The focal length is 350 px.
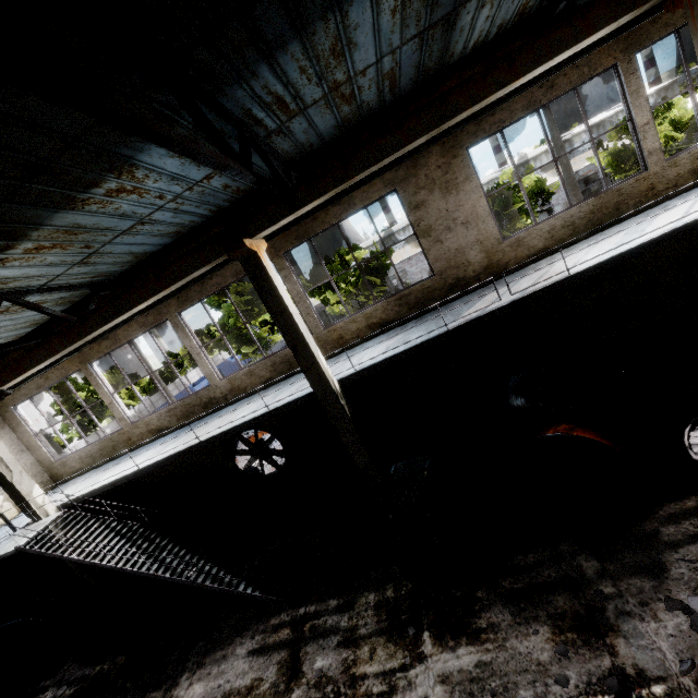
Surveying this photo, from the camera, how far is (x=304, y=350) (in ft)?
26.0

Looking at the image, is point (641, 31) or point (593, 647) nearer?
point (593, 647)

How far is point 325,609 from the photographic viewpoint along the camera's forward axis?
778 centimetres

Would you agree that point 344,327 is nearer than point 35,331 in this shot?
Yes

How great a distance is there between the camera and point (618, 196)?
29.5 ft

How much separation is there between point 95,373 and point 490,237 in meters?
13.8

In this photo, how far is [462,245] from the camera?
9.75 m

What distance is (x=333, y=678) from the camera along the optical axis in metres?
6.36

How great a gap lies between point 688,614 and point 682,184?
945cm

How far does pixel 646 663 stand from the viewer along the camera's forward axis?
182 inches

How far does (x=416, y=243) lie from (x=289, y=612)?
32.0 metres

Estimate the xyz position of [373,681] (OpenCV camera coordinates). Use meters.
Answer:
(0.42, 5.72, 6.01)

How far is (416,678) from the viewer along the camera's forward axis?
18.8ft

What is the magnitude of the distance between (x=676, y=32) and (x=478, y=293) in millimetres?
7136

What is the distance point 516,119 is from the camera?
8805 millimetres

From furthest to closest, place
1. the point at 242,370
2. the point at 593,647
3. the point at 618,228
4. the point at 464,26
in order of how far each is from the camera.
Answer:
the point at 242,370 > the point at 618,228 > the point at 464,26 > the point at 593,647

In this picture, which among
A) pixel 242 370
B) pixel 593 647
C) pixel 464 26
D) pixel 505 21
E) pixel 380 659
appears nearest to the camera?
pixel 593 647

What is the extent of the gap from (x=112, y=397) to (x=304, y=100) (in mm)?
11701

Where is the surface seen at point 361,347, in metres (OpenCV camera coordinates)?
(0.38, -0.05, 10.57)

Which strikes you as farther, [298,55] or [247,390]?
[247,390]

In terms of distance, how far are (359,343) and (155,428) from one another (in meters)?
8.21

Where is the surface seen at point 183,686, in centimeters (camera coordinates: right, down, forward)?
(-366, 748, 773)

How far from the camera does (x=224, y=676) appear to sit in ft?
24.5
